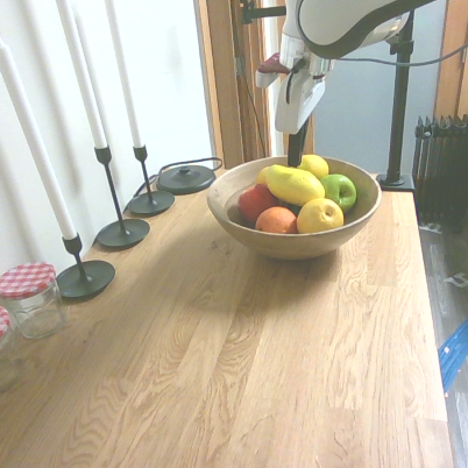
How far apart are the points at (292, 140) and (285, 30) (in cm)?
17.8
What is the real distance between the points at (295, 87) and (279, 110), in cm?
3.8
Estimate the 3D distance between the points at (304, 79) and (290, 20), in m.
0.089
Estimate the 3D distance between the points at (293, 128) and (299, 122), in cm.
1.5
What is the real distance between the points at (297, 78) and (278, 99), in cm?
4.0
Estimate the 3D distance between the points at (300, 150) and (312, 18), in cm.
27.6
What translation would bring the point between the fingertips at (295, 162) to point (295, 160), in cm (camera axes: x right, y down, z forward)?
-0.1, -0.3, -1.2
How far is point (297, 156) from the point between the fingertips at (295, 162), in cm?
2.1
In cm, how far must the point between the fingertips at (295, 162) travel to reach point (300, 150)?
3.5
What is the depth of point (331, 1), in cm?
51.4
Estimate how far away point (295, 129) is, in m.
0.670
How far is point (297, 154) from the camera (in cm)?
78.7
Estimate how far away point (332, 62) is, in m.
0.683
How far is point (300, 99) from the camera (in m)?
0.648
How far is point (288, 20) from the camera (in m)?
0.661
